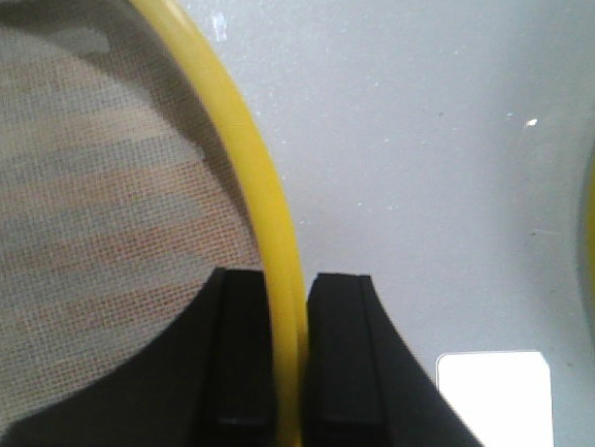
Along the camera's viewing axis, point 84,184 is 14.5 cm out.
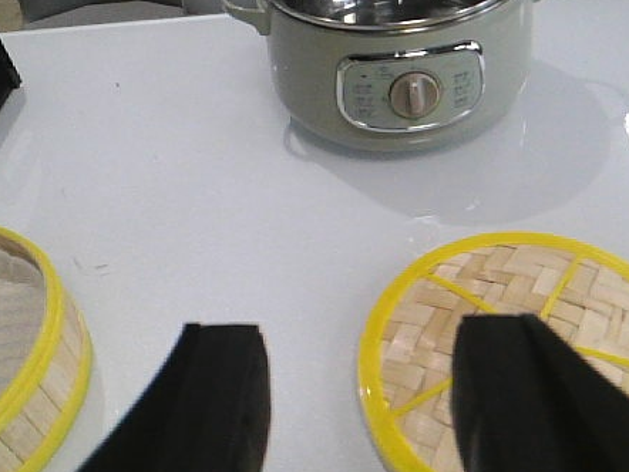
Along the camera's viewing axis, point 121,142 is 69.3 cm out.
